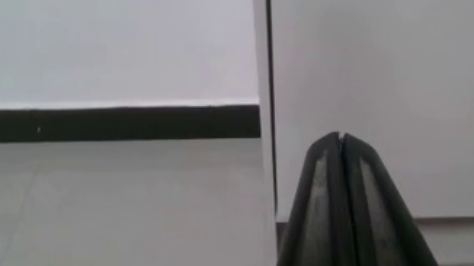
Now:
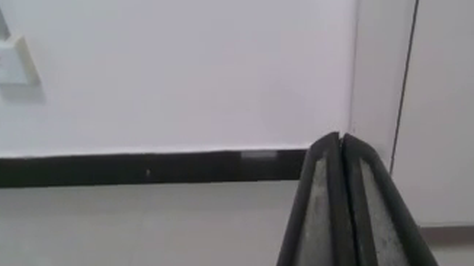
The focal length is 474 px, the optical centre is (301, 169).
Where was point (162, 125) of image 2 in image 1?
[38, 79]
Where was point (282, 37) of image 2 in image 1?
out of view
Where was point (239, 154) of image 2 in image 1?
[136, 112]
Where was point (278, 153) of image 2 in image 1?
[182, 111]
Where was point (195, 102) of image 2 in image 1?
[72, 53]
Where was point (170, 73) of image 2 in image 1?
[34, 18]
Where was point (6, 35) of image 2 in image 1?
out of view
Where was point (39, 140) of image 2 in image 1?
out of view
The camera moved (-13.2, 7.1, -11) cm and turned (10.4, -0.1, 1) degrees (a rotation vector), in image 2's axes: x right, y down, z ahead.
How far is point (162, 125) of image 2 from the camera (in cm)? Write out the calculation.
Match in image 1: (38, 79)
Lens distortion: small
Corrected for the turn = (38, 79) rotated by (-10.4, 0.1, -1) degrees = (43, 171)
Parallax in x = 43 - 162 = -119 px
Pixels from centre = 43 - 301 = -258 px
Depth = (focal length * move right - pixels from centre * move ahead) / parallax = (474 * (-13.2) - (-258) * (-11)) / (-119) = (-6256.8 - 2838) / (-119) = -9094.8 / (-119) = 76.4 cm
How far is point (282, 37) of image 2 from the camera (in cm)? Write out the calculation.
Match in image 1: out of view, so can't triangulate
Depth: about 68.1 cm
